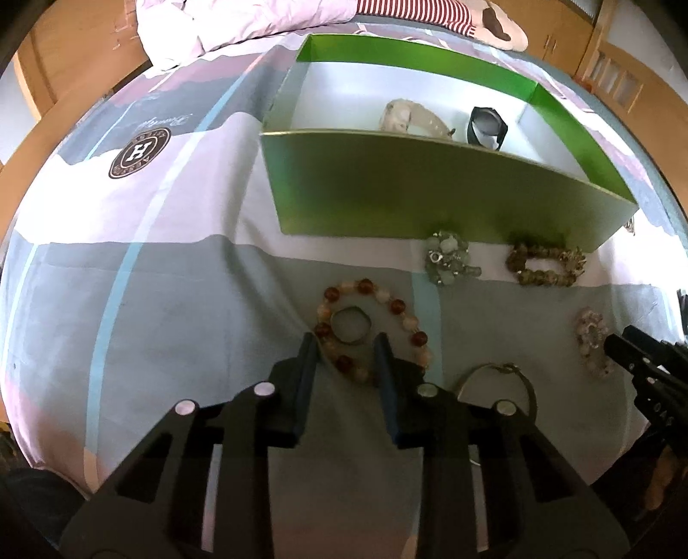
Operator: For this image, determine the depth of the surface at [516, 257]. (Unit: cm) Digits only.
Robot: 14.9
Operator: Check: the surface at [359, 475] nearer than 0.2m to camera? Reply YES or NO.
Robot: YES
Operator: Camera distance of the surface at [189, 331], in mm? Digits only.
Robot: 122
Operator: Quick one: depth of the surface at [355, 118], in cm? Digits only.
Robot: 21.4
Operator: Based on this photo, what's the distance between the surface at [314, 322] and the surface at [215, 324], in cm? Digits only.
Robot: 5.2
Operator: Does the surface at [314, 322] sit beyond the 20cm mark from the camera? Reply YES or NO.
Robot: NO
